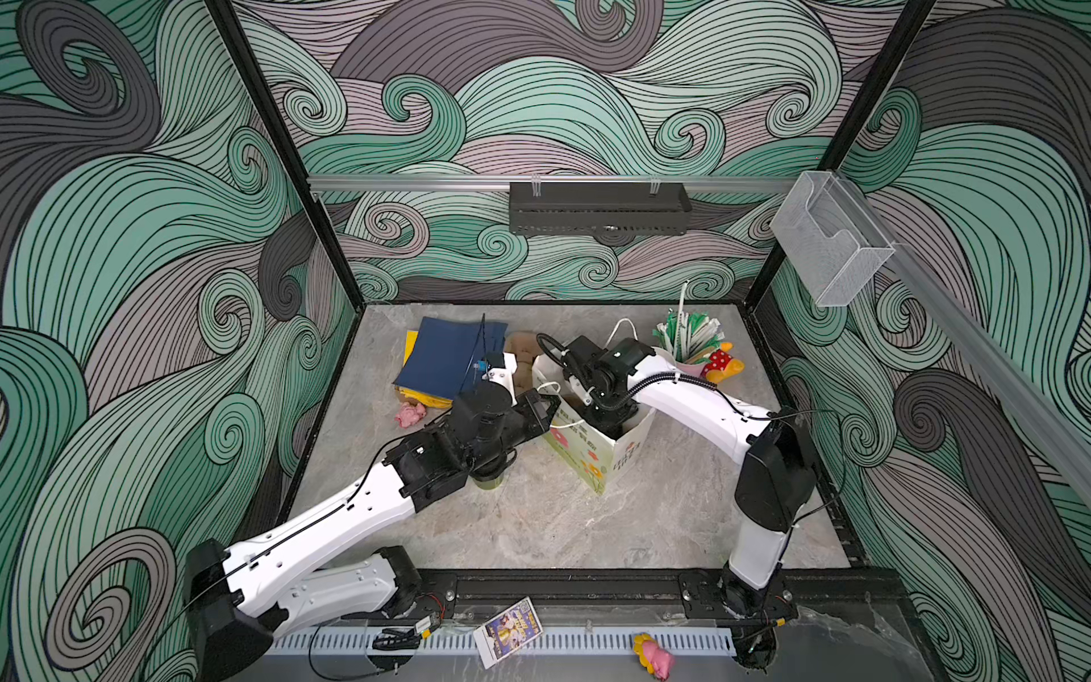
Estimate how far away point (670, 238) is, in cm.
110.8
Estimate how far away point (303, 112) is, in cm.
86.5
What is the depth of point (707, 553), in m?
0.80
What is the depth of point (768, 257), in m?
1.14
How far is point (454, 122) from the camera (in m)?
0.88
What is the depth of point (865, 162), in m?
0.85
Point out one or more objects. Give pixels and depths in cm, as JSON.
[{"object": "green paper coffee cup", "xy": [496, 482], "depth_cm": 84.6}, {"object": "red yellow plush toy", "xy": [721, 365], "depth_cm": 102.2}, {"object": "white slotted cable duct", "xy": [309, 642], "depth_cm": 69.8}, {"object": "black base rail", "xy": [821, 593], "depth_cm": 76.6}, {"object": "colourful picture card", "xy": [516, 626], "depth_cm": 70.4}, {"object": "wrapped straws bundle", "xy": [688, 336], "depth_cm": 93.7}]
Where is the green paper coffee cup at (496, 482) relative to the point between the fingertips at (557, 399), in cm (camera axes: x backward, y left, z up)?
-14.8, 11.7, -19.4
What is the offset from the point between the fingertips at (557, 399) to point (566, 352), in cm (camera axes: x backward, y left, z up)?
1.3, -1.5, 7.9
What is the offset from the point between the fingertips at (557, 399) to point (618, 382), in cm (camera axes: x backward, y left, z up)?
9.4, -8.5, 3.8
